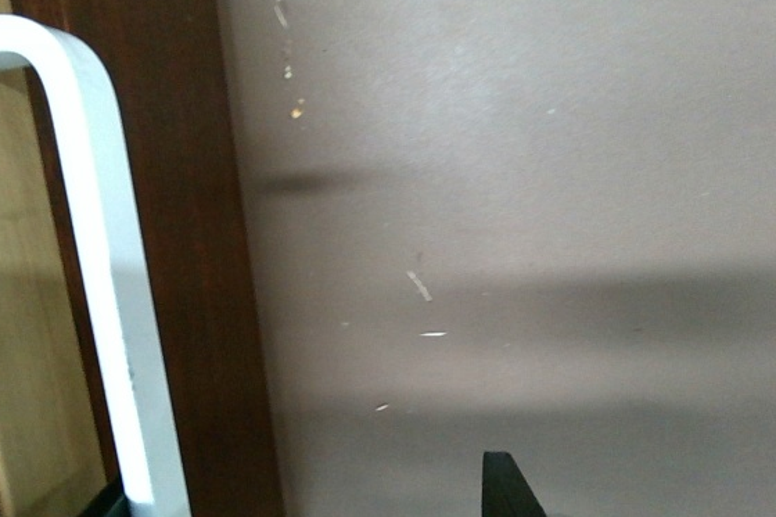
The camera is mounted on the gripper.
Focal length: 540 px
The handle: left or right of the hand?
It's left for the handle.

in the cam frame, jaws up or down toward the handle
Up, in the image.

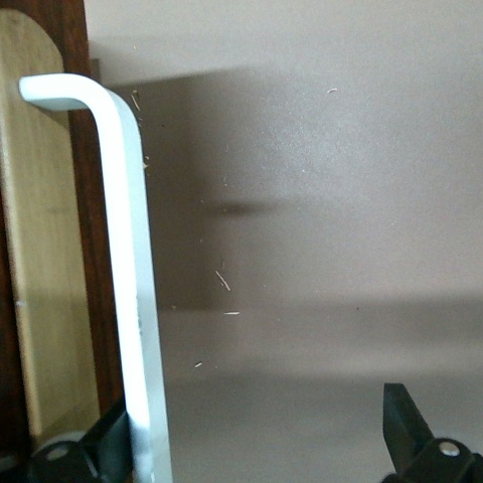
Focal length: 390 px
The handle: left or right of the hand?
It's left for the handle.

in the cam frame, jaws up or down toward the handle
Up, in the image.

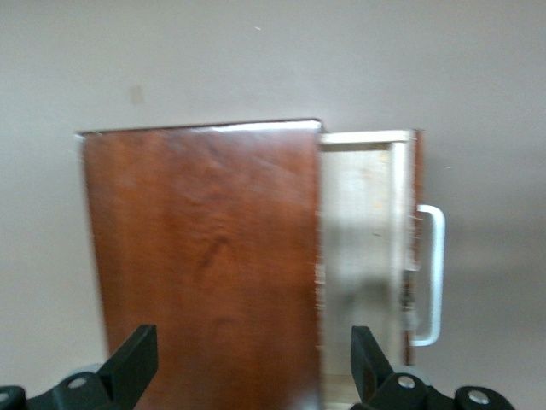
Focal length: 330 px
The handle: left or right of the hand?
It's right for the handle.

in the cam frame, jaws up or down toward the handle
Down, in the image.

